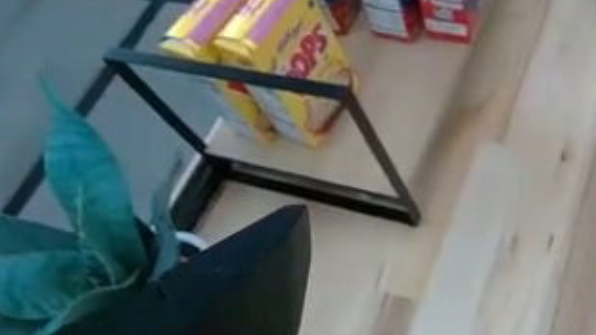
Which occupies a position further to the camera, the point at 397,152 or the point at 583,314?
the point at 397,152

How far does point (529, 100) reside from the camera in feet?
1.731

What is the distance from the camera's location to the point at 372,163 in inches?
19.65

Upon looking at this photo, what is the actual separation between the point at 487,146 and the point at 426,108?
6.6 cm

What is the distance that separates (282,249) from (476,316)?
15.34 inches

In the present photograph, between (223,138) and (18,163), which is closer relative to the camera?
(223,138)

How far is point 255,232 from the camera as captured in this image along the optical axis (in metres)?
0.095

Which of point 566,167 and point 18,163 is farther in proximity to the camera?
point 18,163

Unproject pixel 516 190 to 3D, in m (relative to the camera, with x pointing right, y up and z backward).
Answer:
(0.179, -0.020, -0.489)

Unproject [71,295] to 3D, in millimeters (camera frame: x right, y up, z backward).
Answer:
(-131, -75, -405)

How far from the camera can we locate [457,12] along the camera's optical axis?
50.3 cm

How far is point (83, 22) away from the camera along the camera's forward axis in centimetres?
234.3

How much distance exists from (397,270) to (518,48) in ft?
0.801

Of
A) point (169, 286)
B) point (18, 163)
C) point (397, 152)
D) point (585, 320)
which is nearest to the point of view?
point (169, 286)

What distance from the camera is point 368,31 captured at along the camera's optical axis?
0.579m

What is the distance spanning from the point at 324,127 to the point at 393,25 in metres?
0.110

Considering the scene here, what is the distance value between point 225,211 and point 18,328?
0.716 ft

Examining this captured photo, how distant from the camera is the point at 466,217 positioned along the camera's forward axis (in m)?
0.493

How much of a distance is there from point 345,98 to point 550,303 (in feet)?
0.708

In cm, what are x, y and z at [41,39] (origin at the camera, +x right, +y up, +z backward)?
(-89.9, 46.4, -238.1)

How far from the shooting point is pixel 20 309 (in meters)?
0.400

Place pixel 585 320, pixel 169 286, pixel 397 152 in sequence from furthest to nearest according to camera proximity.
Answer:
pixel 397 152 → pixel 585 320 → pixel 169 286

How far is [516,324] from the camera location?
430 millimetres
